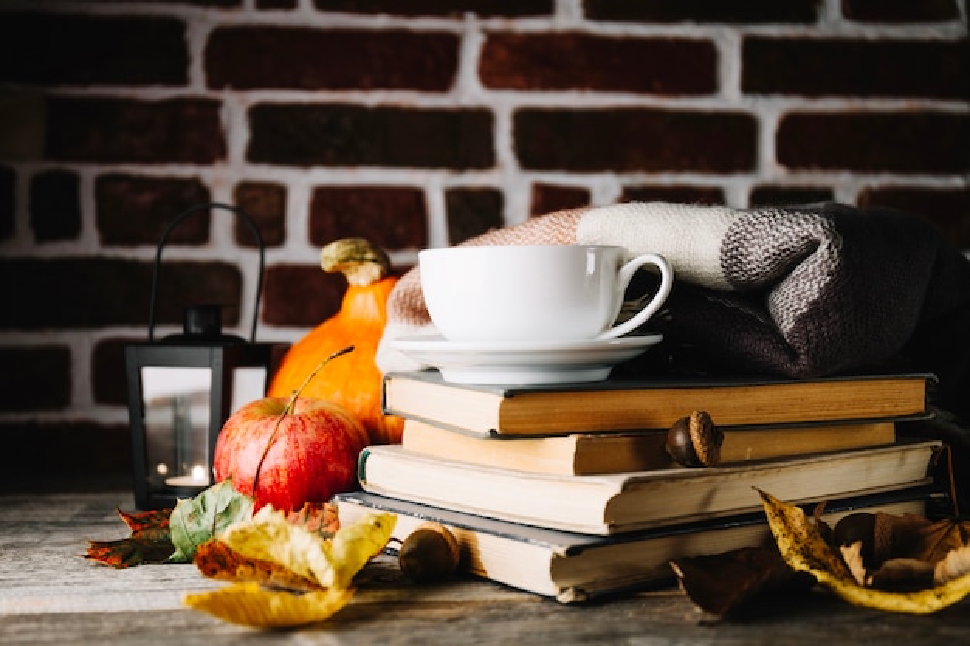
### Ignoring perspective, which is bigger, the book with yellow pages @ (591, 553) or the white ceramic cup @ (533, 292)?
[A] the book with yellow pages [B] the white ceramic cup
A

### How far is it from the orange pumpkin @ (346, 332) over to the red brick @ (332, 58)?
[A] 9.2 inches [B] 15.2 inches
A

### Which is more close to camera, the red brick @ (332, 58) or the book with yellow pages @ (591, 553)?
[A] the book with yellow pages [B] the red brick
A

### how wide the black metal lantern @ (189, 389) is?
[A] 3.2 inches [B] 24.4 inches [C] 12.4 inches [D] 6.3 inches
A

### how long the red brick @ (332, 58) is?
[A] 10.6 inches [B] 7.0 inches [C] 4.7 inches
B

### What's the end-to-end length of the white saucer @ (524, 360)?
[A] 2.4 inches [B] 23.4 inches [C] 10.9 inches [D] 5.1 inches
D

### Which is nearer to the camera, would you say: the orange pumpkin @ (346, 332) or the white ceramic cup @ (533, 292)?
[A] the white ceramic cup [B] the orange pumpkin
A

